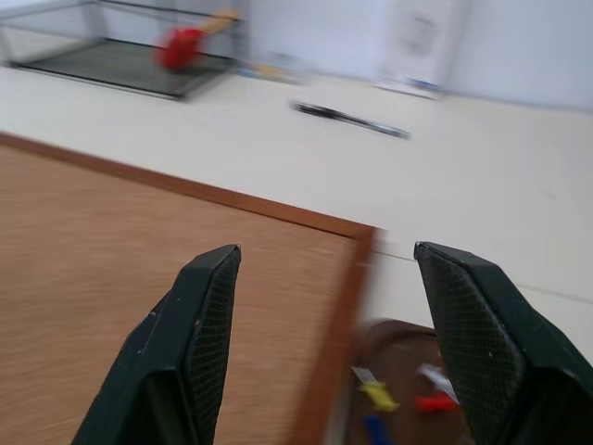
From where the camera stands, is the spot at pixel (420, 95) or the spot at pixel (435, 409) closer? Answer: spot at pixel (435, 409)
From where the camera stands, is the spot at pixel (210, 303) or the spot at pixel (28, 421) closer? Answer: spot at pixel (210, 303)
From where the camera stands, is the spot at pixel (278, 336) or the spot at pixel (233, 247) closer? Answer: spot at pixel (233, 247)
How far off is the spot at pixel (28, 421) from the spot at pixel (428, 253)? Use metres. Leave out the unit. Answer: 0.177
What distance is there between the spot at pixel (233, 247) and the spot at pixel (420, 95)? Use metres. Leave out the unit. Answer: 0.512
